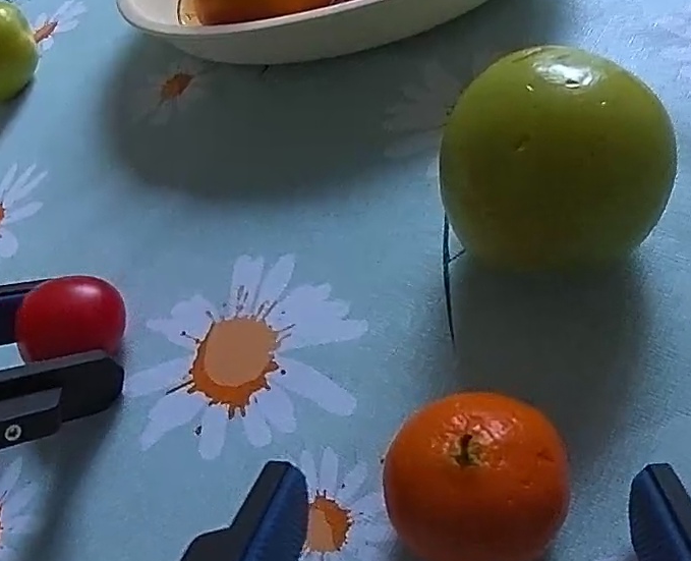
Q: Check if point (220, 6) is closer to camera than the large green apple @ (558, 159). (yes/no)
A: No.
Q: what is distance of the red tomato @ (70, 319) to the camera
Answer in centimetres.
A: It's roughly 16.0 cm from the lens.
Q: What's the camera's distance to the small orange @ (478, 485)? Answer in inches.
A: Approximately 4.0 in.
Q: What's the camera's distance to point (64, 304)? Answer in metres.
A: Roughly 0.161 m from the viewpoint.
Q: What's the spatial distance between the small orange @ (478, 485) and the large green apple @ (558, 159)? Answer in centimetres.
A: About 6.4 cm apart.
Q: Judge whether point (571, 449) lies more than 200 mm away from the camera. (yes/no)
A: No.
